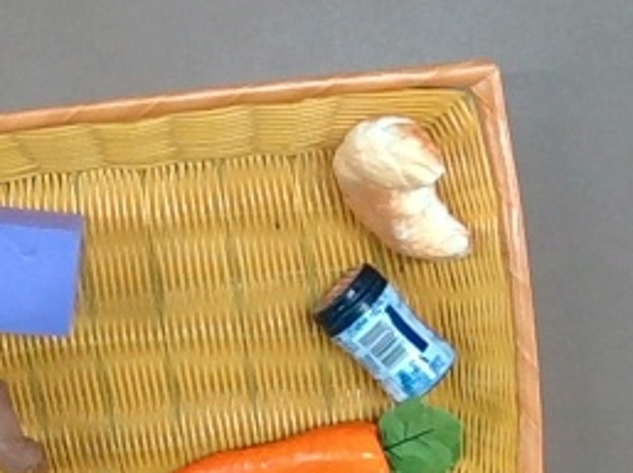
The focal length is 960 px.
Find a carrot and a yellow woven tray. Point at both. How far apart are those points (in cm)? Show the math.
Carrot: at (343, 454), depth ≈ 58.1 cm
Yellow woven tray: at (217, 235), depth ≈ 59.1 cm
Difference in the image plane ≈ 15.5 cm
Depth difference = 59.1 - 58.1 = 1.0 cm
Distance = sqrt(difference in the image plane^2 + depth difference^2) = sqrt(15.5^2 + 1.0^2) = 15.5 cm
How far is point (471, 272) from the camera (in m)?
0.556
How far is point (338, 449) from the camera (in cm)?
58.2
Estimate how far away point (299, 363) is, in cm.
60.2
